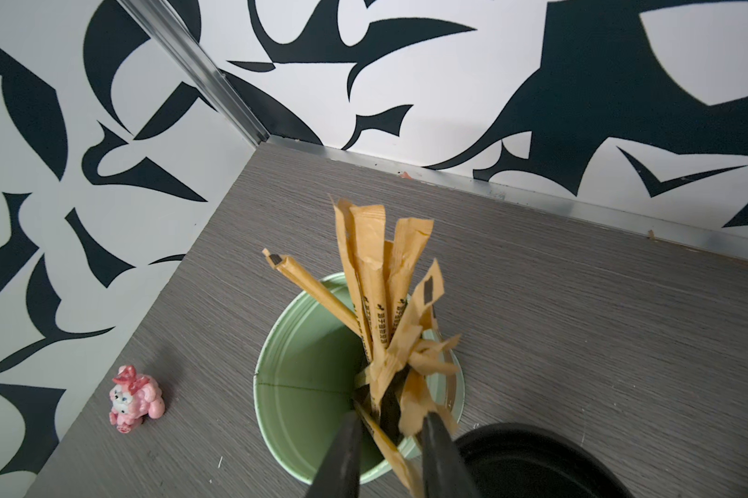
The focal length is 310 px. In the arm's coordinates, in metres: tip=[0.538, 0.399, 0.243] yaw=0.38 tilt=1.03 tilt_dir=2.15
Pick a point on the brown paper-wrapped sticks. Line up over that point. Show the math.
Brown paper-wrapped sticks: at (377, 276)
Spot straight below the gripper: (476, 440)
Error right in the image: about -0.013 m
Error up in the image: about 0.054 m
Image right, in the arm's axes = (cos(yaw), sin(yaw)) = (cos(0.38), sin(0.38)) = (0.929, 0.371)
Image up, in the arm's axes = (-sin(yaw), cos(yaw)) = (-0.371, 0.929)
Move = error right * image right + error up * image up = -0.013 * (0.929, 0.371) + 0.054 * (-0.371, 0.929) = (-0.032, 0.045) m
Target = tip + move = (0.538, 0.399) + (-0.032, 0.045) = (0.506, 0.444) m
Length of the move = sqrt((-0.032)^2 + 0.045^2) = 0.055 m
Already lined up (within 0.02 m)? 0.055 >= 0.02, so no
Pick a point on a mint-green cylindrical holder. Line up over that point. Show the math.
Mint-green cylindrical holder: at (304, 392)
Spot straight below the gripper: (476, 440)
Error right in the image: about -0.095 m
Error up in the image: about 0.023 m
Image right, in the arm's axes = (cos(yaw), sin(yaw)) = (cos(0.38), sin(0.38)) = (0.929, 0.371)
Image up, in the arm's axes = (-sin(yaw), cos(yaw)) = (-0.371, 0.929)
Move = error right * image right + error up * image up = -0.095 * (0.929, 0.371) + 0.023 * (-0.371, 0.929) = (-0.097, -0.014) m
Target = tip + move = (0.538, 0.399) + (-0.097, -0.014) = (0.441, 0.385) m
Length of the move = sqrt((-0.097)^2 + (-0.014)^2) = 0.098 m
Already lined up (within 0.02 m)? 0.098 >= 0.02, so no
